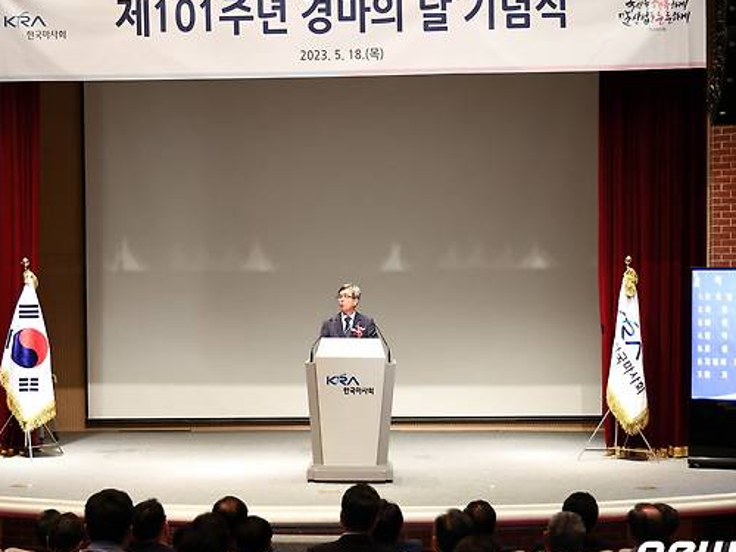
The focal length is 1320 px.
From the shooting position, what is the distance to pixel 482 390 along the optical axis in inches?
445

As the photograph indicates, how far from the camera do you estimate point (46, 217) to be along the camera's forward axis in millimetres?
11394

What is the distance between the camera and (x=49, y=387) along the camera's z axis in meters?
10.1

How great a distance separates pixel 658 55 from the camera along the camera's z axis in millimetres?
8485

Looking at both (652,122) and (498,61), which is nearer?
(498,61)

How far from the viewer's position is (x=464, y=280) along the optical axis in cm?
1128

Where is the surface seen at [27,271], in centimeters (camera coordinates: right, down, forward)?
(-260, -3, 1008)

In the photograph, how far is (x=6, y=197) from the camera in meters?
10.4

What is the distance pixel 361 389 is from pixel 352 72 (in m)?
2.05

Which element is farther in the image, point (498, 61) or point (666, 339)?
point (666, 339)

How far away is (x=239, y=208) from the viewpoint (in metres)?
11.3

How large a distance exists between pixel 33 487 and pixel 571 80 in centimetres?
559

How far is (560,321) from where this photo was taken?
1127cm

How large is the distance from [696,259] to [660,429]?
133cm

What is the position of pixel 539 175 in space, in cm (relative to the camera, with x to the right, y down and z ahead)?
(145, -85, 1122)

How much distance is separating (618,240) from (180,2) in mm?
3912

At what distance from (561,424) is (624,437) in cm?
112

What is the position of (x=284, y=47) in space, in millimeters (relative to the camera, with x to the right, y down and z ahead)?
(-542, -1488, 8612)

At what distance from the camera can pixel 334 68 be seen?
8593 millimetres

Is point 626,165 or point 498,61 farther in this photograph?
point 626,165

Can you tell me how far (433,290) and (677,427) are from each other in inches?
93.7
